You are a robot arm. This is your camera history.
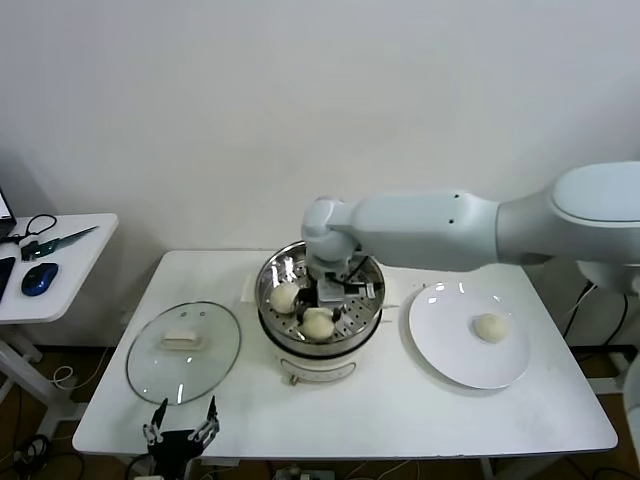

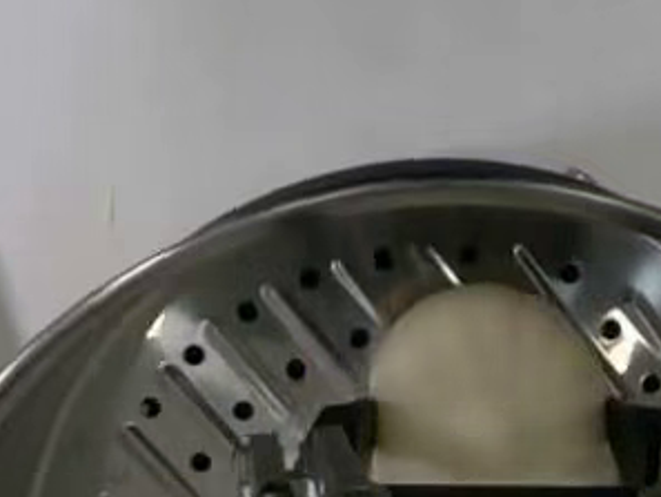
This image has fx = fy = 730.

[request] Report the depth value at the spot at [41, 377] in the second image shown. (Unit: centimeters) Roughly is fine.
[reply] 19 centimetres
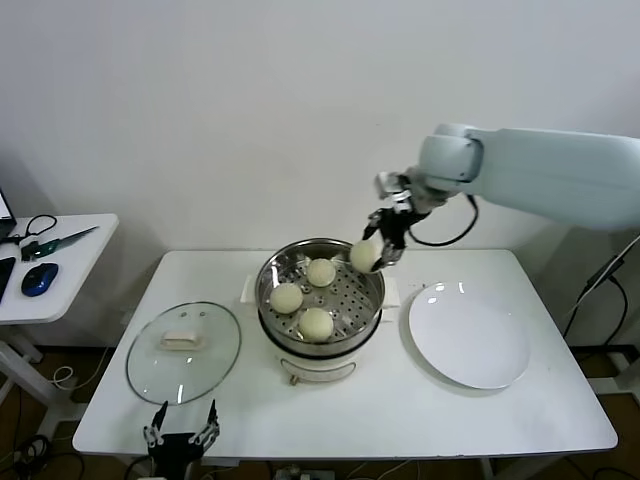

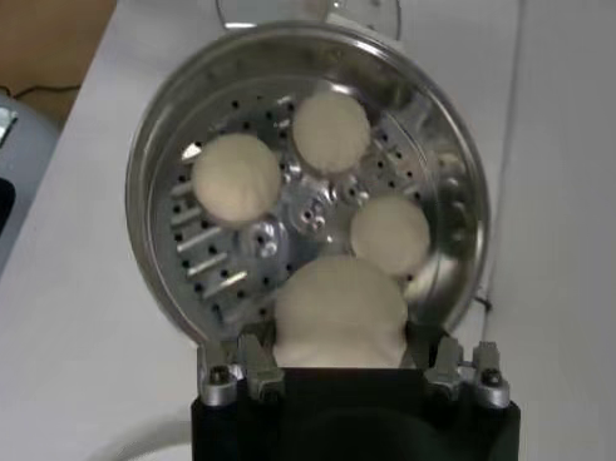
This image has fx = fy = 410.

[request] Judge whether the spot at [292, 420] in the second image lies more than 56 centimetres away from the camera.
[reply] no
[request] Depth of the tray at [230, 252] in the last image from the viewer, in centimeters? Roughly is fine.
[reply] 37 centimetres
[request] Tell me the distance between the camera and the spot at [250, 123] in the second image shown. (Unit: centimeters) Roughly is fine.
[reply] 38 centimetres
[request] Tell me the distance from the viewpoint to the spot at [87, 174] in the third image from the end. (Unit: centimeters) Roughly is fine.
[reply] 39 centimetres
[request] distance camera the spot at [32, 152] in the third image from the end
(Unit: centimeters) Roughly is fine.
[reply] 40 centimetres
